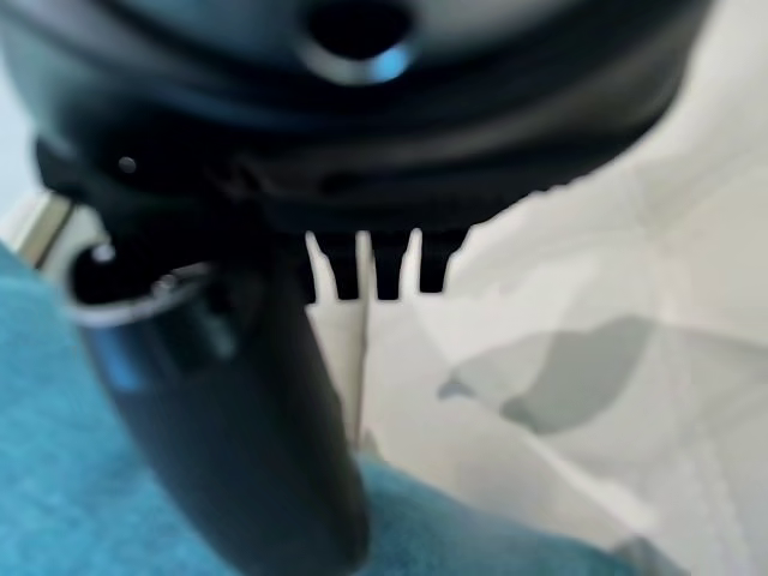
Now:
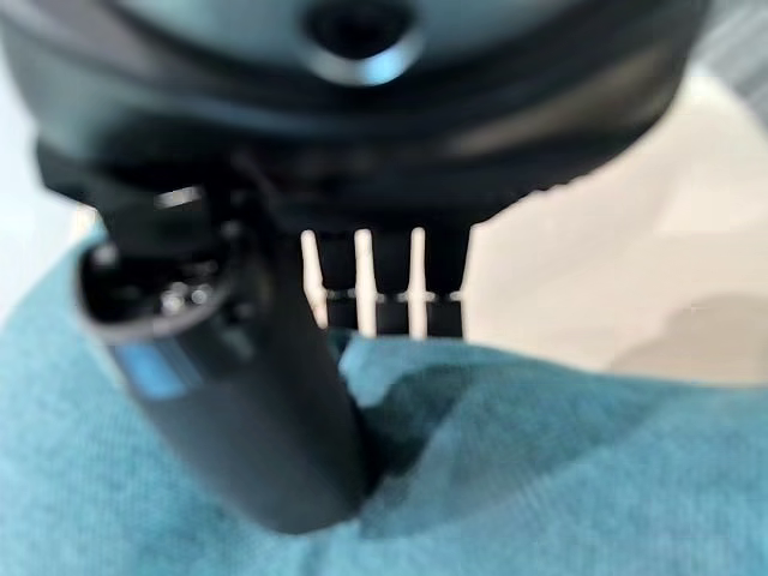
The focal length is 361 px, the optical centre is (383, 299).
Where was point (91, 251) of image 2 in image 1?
on the gripper
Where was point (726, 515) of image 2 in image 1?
out of view
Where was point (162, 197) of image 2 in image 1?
moved
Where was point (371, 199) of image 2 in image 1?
on the gripper
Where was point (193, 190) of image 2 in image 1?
moved
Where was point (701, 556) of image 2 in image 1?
out of view
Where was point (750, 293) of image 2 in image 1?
out of view
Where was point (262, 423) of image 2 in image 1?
moved
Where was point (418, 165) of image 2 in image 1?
on the gripper
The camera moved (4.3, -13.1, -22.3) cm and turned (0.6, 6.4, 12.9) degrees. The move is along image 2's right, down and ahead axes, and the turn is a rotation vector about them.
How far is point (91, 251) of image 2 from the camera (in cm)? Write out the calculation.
In image 1: it moves with the camera, so can't triangulate
Depth by eye ≈ 6.2 cm
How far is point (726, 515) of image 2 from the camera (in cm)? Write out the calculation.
In image 1: out of view, so can't triangulate
Depth by eye ≈ 8.0 cm
